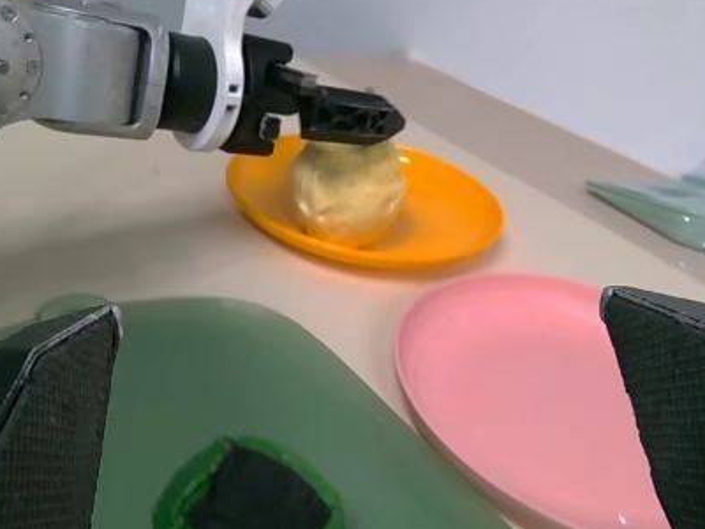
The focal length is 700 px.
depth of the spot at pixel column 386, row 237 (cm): 47.6
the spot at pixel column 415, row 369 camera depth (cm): 34.7
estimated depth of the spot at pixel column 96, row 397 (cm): 8.6
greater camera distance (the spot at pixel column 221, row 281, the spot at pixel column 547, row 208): spot at pixel column 547, row 208
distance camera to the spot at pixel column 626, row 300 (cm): 9.6
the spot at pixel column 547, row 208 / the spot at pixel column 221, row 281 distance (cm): 30.3
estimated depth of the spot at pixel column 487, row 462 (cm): 30.1
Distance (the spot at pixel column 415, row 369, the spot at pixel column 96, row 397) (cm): 27.0
